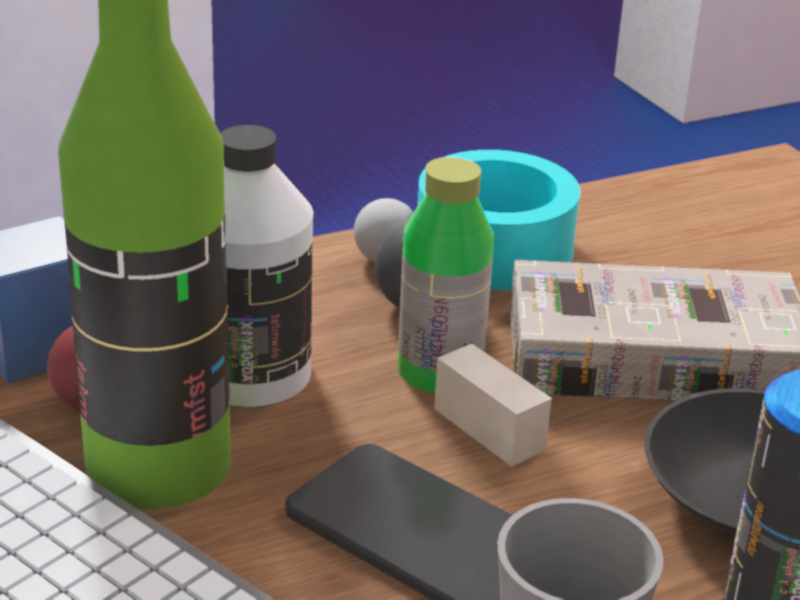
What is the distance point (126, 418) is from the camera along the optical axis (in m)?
0.739

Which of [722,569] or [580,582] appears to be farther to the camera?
[722,569]

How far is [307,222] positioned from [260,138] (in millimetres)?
52

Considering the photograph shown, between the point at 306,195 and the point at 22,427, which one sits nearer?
the point at 22,427

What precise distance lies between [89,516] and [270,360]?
14.6 centimetres

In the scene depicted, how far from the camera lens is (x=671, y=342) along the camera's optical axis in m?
0.851

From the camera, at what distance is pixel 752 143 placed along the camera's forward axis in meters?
2.595

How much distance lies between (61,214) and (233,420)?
49.60 inches

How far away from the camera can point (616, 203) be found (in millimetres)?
1074

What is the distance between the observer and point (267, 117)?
102.63 inches

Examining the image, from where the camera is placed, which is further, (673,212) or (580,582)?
(673,212)

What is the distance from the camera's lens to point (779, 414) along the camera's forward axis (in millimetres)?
632

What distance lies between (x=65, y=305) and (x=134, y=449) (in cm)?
13.8

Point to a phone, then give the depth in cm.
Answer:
(405, 523), 75.3 cm

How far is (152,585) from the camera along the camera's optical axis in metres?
0.695

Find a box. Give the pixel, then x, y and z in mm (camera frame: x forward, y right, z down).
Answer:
(651, 329), at (862, 143, 17)

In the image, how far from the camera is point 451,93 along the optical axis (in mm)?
2725

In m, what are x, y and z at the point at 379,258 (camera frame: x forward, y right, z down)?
(0.918, -0.012, -0.025)

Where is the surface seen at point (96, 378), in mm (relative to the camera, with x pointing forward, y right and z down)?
(735, -147, 38)
